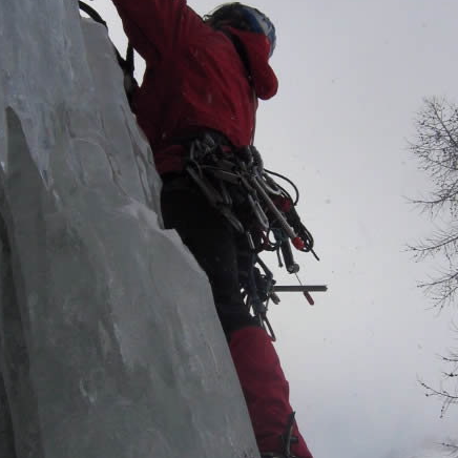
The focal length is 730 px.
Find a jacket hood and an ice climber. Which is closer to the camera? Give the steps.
Jacket hood: at (258, 62), depth: about 253.6 cm
Ice climber: at (181, 116), depth: about 220.9 cm
Comparison: 220.9 < 253.6
Closer: ice climber
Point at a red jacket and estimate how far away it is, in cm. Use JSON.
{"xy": [185, 64], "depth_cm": 227.9}
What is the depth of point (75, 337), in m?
1.410
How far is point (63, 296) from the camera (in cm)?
143.8
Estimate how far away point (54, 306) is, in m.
1.430
